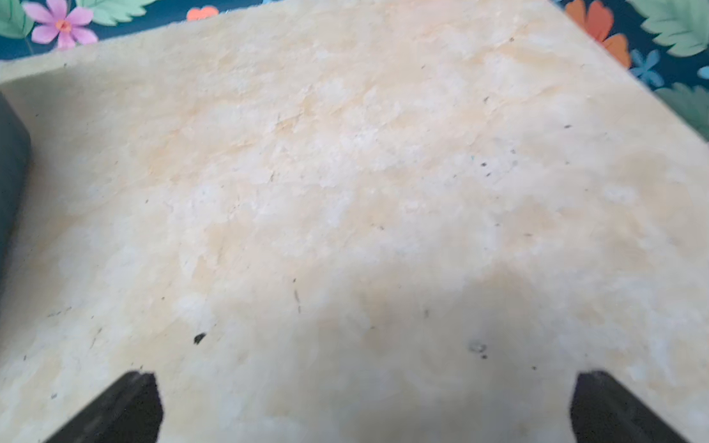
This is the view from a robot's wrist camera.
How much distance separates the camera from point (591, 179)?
About 24.4 cm from the camera.
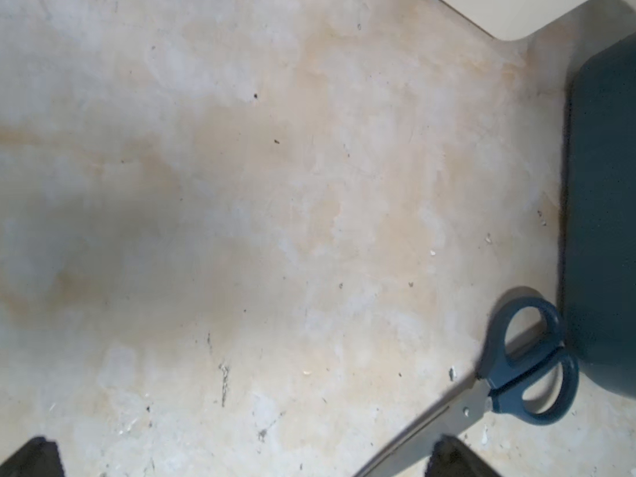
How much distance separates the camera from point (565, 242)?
About 28.6 cm from the camera.
